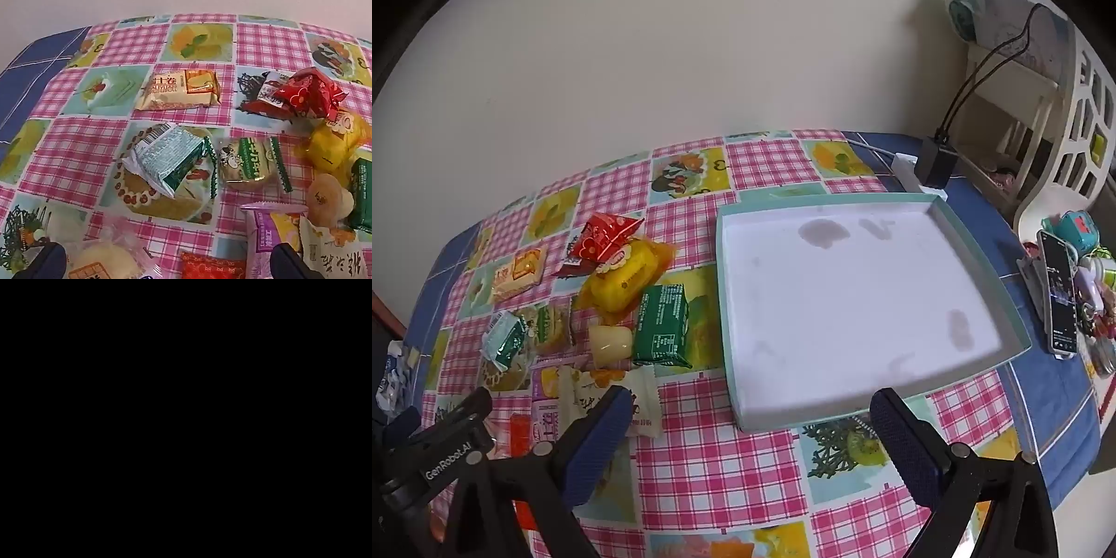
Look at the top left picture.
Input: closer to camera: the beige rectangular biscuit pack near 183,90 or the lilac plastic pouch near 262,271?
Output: lilac plastic pouch
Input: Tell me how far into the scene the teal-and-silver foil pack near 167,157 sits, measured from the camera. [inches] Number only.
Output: 8.8
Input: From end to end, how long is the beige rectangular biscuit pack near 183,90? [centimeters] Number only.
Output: 8.9
